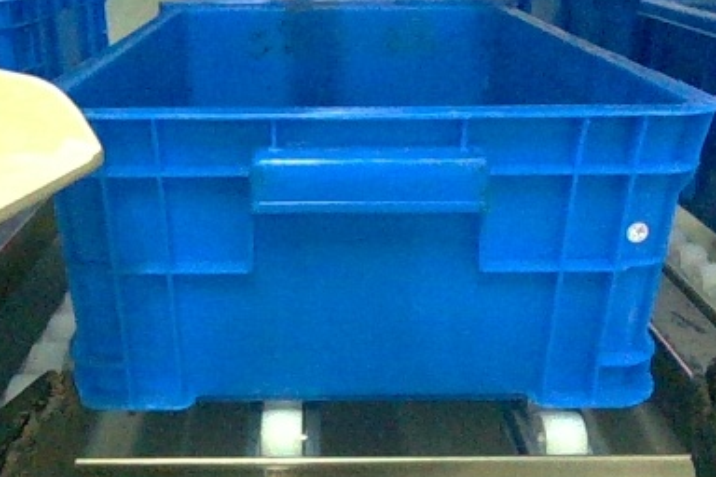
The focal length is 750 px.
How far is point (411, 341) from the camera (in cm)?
37.8
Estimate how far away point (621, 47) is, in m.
0.768
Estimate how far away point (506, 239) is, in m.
0.352
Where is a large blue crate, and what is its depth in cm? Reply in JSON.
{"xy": [340, 204], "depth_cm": 32.5}
